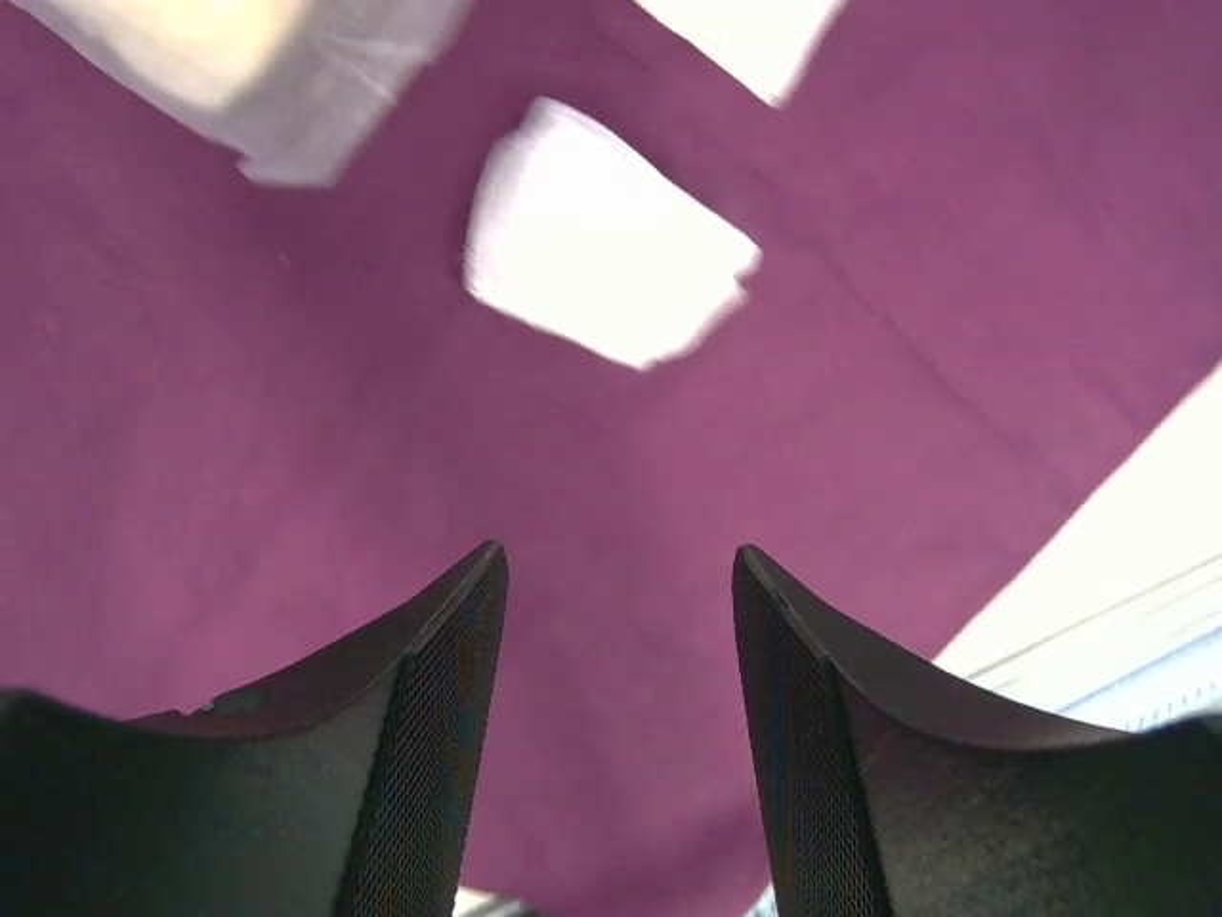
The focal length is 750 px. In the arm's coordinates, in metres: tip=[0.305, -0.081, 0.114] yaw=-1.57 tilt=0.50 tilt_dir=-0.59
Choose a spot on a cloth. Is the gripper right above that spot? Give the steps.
Cloth: pixel (587, 247)
Where the gripper would land: (526, 391)
Error right in the picture ~ 0.016 m
Error up in the picture ~ 0.047 m
Picture right, in the arm's axes = (cos(yaw), sin(yaw)) = (cos(-1.57), sin(-1.57)) = (0.001, -1.000)
Picture up, in the arm's axes = (-sin(yaw), cos(yaw)) = (1.000, 0.001)
Move = error right * picture right + error up * picture up = 0.016 * (0.001, -1.000) + 0.047 * (1.000, 0.001) = (0.047, -0.016) m
New position = tip + move = (0.305, -0.081) + (0.047, -0.016) = (0.352, -0.097) m
Distance to move = sqrt(0.047**2 + (-0.016)**2) = 0.050 m
Lined up (within 0.02 m)? 0.050 >= 0.02, so no
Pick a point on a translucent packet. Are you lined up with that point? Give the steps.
Translucent packet: pixel (287, 81)
Where the gripper would land: (526, 391)
Error right in the picture ~ -0.055 m
Error up in the picture ~ 0.088 m
Picture right, in the arm's axes = (cos(yaw), sin(yaw)) = (cos(-1.57), sin(-1.57)) = (0.001, -1.000)
Picture up, in the arm's axes = (-sin(yaw), cos(yaw)) = (1.000, 0.001)
Move = error right * picture right + error up * picture up = -0.055 * (0.001, -1.000) + 0.088 * (1.000, 0.001) = (0.088, 0.055) m
New position = tip + move = (0.305, -0.081) + (0.088, 0.055) = (0.393, -0.026) m
Distance to move = sqrt(0.088**2 + 0.055**2) = 0.104 m
Lined up (within 0.02 m)? 0.104 >= 0.02, so no
